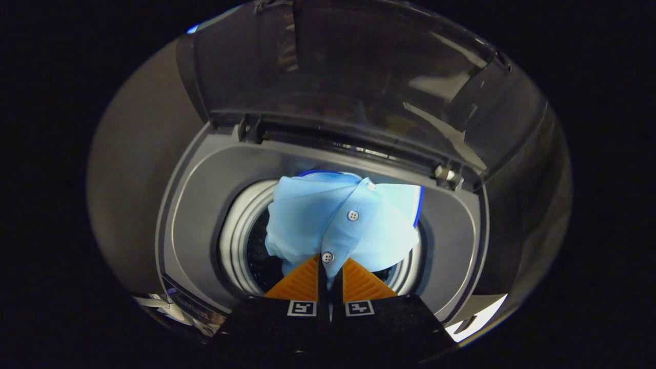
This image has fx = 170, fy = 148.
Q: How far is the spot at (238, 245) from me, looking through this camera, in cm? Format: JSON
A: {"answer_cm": 16.9}
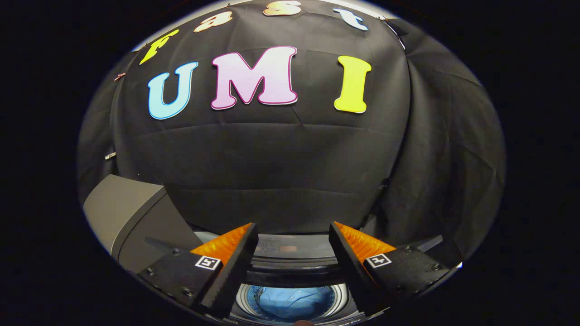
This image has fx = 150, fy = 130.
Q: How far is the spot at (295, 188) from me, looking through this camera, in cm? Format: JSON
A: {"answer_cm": 59.7}
